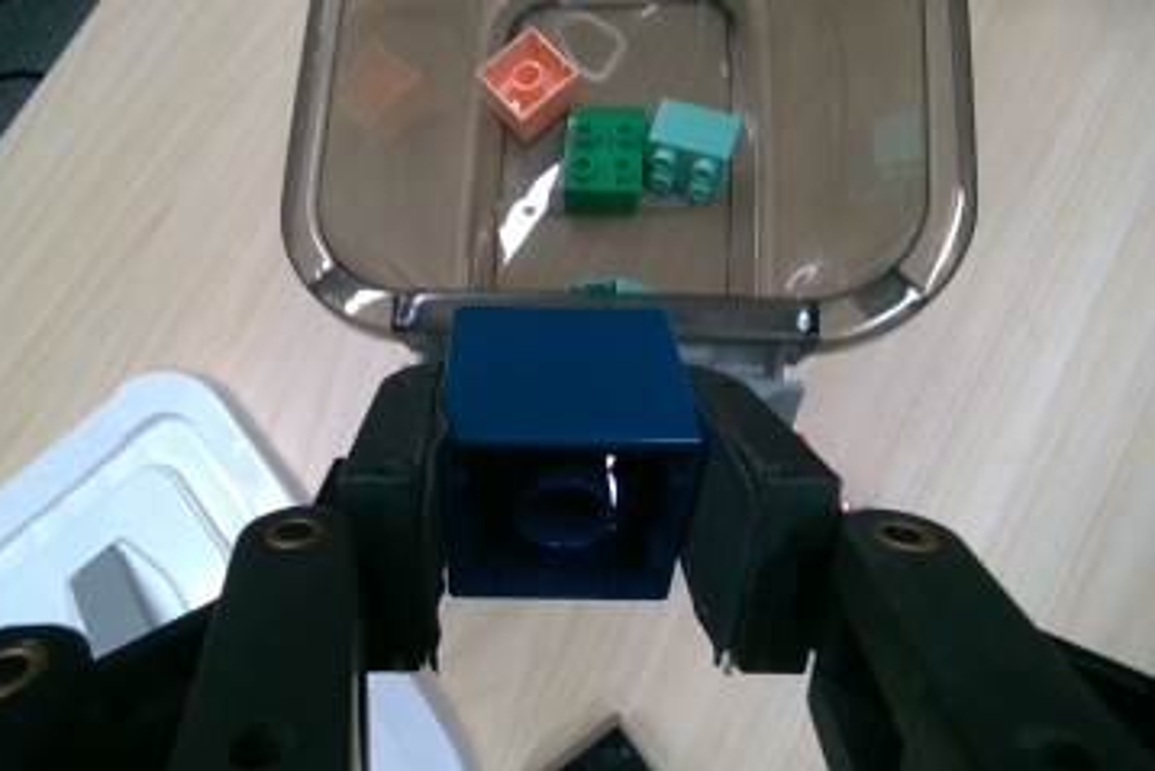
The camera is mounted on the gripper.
(1) width check, the green brick at 608,127 vs 5.4 centimeters: is it wider
Solution: no
(2) From where this photo was taken, how far away is the green brick at 608,127? No need to be exact.
Solution: around 29 centimeters
(3) Actual length of the green brick at 608,127, please. No need to be exact.
Solution: around 4 centimeters
